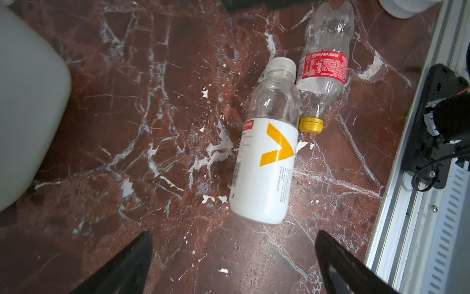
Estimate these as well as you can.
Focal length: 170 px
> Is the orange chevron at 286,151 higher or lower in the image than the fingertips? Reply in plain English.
In the image, the orange chevron at 286,151 appears higher than the fingertips.
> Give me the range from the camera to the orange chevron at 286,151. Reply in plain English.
The camera sees the orange chevron at 286,151 at a depth of 17.3 cm.
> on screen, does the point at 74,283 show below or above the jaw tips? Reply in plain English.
In the picture, the point at 74,283 is below the jaw tips.
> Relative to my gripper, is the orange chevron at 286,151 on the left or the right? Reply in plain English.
The orange chevron at 286,151 lies to the gripper's right.
